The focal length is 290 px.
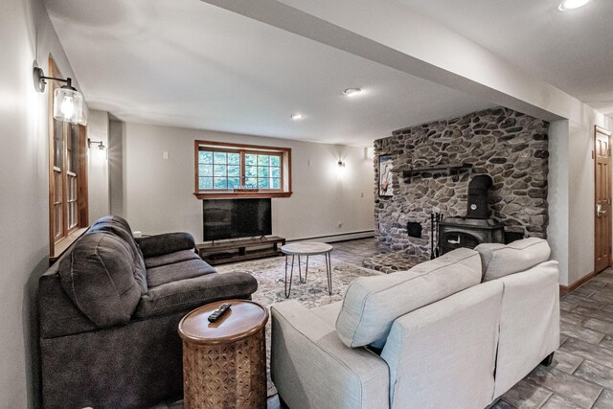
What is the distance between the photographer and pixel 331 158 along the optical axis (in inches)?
278

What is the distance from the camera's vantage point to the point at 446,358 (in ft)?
4.15

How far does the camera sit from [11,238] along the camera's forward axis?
1215mm

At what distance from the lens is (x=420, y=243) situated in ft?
17.2

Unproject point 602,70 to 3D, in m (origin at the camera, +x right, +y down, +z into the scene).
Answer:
(2.75, -1.25, 2.73)

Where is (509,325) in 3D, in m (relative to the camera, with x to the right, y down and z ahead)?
(1.09, 0.65, 1.58)

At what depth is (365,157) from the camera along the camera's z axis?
303 inches

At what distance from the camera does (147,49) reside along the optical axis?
238 cm

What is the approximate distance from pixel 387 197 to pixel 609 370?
4331 mm

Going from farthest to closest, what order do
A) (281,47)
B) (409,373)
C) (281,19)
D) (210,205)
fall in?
1. (210,205)
2. (281,47)
3. (281,19)
4. (409,373)

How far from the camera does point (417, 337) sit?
113 cm

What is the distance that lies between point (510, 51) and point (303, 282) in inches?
127

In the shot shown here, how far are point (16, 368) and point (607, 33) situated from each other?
397 centimetres

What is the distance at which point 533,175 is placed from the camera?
12.2ft

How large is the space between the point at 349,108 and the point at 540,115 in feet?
7.17

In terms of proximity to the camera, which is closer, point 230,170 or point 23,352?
point 23,352

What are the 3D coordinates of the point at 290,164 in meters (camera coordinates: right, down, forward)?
(-0.34, -0.87, 6.36)

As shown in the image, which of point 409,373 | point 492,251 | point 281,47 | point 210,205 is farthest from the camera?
point 210,205

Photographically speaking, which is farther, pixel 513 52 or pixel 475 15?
pixel 513 52

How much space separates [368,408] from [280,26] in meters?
1.72

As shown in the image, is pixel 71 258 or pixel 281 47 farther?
pixel 281 47

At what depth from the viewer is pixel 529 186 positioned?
12.3 feet

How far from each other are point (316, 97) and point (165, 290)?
9.05ft
